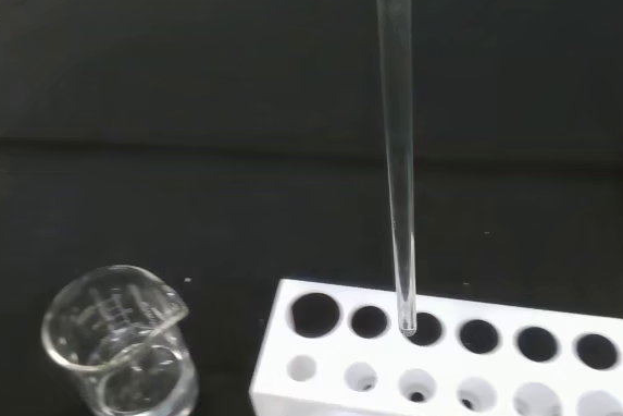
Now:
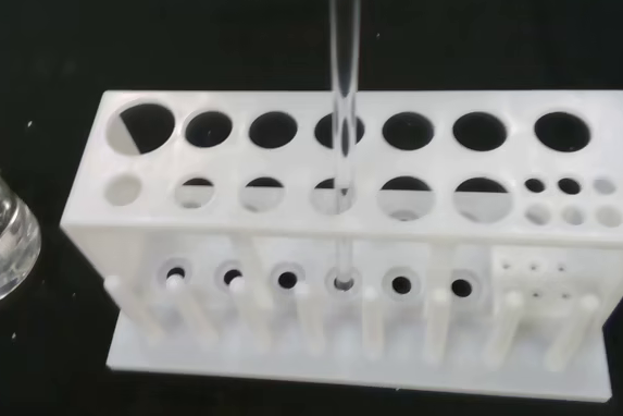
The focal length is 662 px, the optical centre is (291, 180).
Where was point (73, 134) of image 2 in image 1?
[222, 293]
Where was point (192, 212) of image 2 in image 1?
[361, 396]
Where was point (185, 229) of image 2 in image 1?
[353, 409]
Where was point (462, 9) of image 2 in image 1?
[557, 217]
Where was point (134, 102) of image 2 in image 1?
[307, 291]
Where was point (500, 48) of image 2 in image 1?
[593, 257]
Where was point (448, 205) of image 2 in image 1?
[575, 415]
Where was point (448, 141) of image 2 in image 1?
[571, 357]
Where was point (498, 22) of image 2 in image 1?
[590, 233]
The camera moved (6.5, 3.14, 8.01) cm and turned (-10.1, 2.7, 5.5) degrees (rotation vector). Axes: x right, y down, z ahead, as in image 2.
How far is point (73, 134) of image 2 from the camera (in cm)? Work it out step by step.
Same point in image 1: (222, 293)
Lens distortion: small
Corrected for the turn = (222, 293) rotated by (10.1, -2.7, -5.5) degrees = (197, 183)
Shift in x = 197 − 73 = 124 px
Pixels from centre = 197 − 291 = -94 px
Depth = (focal length × move right − pixels from centre × move ahead) / shift = (662 × 6.5 − (-94) × 8.01) / 124 = (4303 − (-752.94)) / 124 = 5055.94 / 124 = 40.8 cm
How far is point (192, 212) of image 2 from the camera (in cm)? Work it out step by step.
Same point in image 1: (361, 396)
Lens distortion: small
Corrected for the turn = (361, 396) rotated by (10.1, -2.7, -5.5) degrees = (341, 266)
Shift in x = 341 − 192 = 149 px
Pixels from centre = 341 − 291 = 50 px
Depth = (focal length × move right − pixels from centre × move ahead) / shift = (662 × 6.5 − 50 × 8.01) / 149 = (4303 − 400.5) / 149 = 3902.5 / 149 = 26.2 cm
